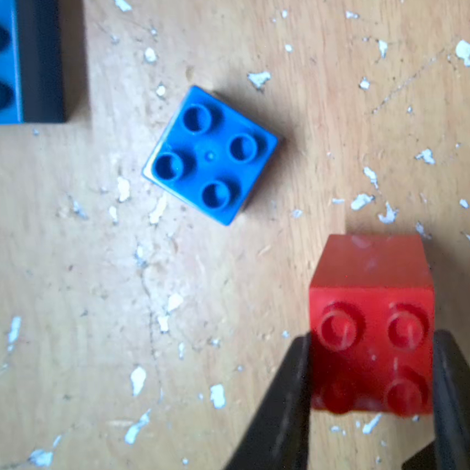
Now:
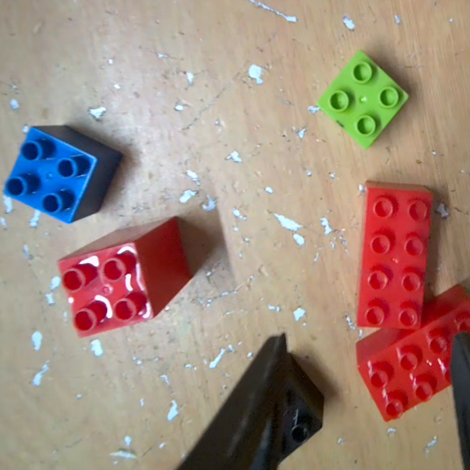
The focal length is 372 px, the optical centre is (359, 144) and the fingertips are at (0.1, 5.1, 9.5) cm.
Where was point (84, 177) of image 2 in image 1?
[257, 164]
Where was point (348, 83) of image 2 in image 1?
out of view
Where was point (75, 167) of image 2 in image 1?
[254, 148]
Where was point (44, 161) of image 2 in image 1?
[208, 136]
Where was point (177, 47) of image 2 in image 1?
[372, 7]
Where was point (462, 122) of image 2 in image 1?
out of view
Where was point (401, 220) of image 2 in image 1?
out of view
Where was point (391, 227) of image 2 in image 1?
out of view
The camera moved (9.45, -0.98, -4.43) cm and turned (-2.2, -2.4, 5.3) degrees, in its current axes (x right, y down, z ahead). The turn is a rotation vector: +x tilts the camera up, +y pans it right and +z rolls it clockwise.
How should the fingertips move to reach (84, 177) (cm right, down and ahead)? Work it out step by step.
Same point in image 1: (257, 164)
Lens distortion: small
Without the rotation = (257, 164) rotated by (2.2, 2.4, -5.3) degrees = (275, 158)
Shift in x = 275 − 84 = 191 px
Pixels from centre = 275 − 359 = -84 px
Depth = (focal length × move right − pixels from centre × move ahead) / shift = (372 × 9.45 − (-84) × (-4.43)) / 191 = (3515.4 − 372.12) / 191 = 3143.28 / 191 = 16.5 cm
Right of the camera = (x − centre x) × depth / focal length = (84 − 359) × 16.5 / 372 = -12.2 cm
Down from the camera = (y − centre y) × depth / focal length = (177 − 144) × 16.5 / 372 = 1.5 cm
From the fingertips = (right, down, depth) − fingertips = (-12.2, 1.5, 16.5) − (0.1, 5.1, 9.5) = (-12.3, -3.6, 7.0) cm
If I closed now, would that point be between the fingertips? no
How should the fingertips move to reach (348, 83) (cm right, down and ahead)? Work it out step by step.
Same point in image 1: out of view, so can't triangulate
Depth by eye ≈ 16.9 cm
Right of the camera ≈ -0.5 cm
Down from the camera ≈ -2.6 cm
From the fingertips = (right, down, depth) − fingertips = (-0.5, -2.6, 16.9) − (0.1, 5.1, 9.5) = (-0.6, -7.7, 7.4) cm
If I closed now, would that point be between the fingertips? no
